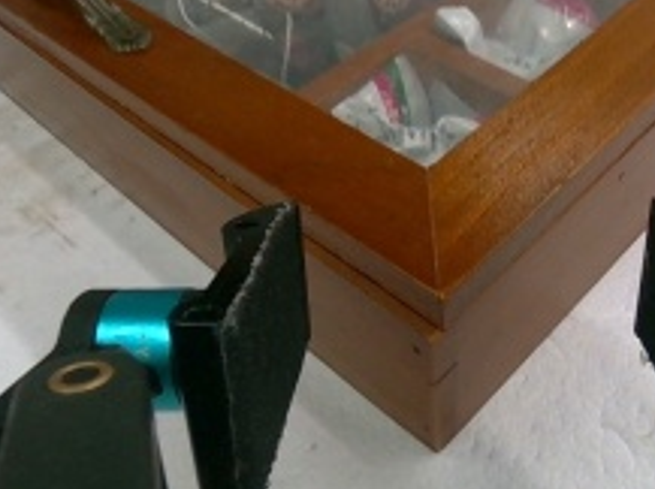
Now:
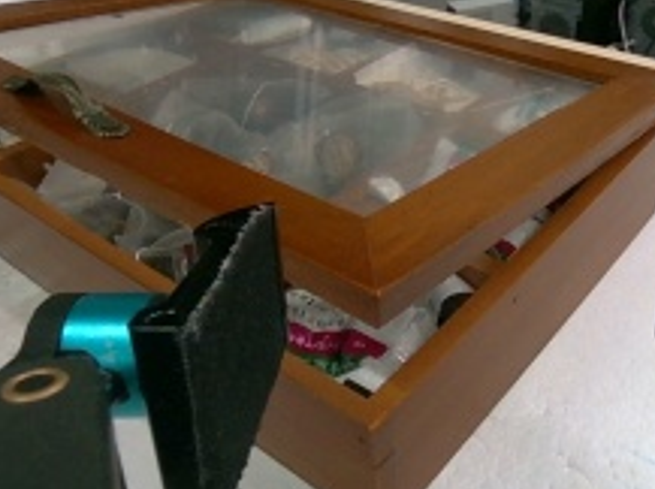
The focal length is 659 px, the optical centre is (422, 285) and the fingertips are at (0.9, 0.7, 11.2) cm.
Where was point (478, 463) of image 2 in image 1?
[553, 373]
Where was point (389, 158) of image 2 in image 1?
out of view
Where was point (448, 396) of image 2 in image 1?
[527, 297]
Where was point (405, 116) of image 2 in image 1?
out of view
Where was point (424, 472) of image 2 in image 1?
[488, 381]
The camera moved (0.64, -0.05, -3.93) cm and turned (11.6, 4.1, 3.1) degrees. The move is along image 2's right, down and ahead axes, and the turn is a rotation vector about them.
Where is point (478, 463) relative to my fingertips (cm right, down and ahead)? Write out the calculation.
In image 1: (553, 373)
Lens distortion: small
With the camera's turn undone = (553, 373) rotated by (-11.6, -4.1, -3.1) degrees = (518, 506)
Parallax in y = 506 − 463 = 43 px
Pixels from centre = 506 − 285 = 221 px
Depth = (focal length × move down − pixels from centre × move ahead) / parallax = (659 × (-0.05) − 221 × (-3.93)) / 43 = (-32.95 − (-868.53)) / 43 = 835.58 / 43 = 19.4 cm
Right of the camera = (x − centre x) × depth / focal length = (478 − 422) × 19.4 / 659 = 1.6 cm
Down from the camera = (y − centre y) × depth / focal length = (463 − 285) × 19.4 / 659 = 5.2 cm
From the fingertips = (right, down, depth) − fingertips = (1.6, 5.2, 19.4) − (0.9, 0.7, 11.2) = (0.7, 4.5, 8.2) cm
Would closing now pinch that exact spot? no
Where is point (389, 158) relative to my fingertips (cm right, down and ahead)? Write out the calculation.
In image 1: out of view, so can't triangulate
Estimated depth ≈ 20.9 cm
Right of the camera = (x − centre x) × depth / focal length = (389 − 422) × 20.9 / 659 = -1.0 cm
Down from the camera = (y − centre y) × depth / focal length = (158 − 285) × 20.9 / 659 = -4.0 cm
From the fingertips = (right, down, depth) − fingertips = (-1.0, -4.0, 20.9) − (0.9, 0.7, 11.2) = (-1.9, -4.7, 9.7) cm
Would closing now pinch that exact spot? no
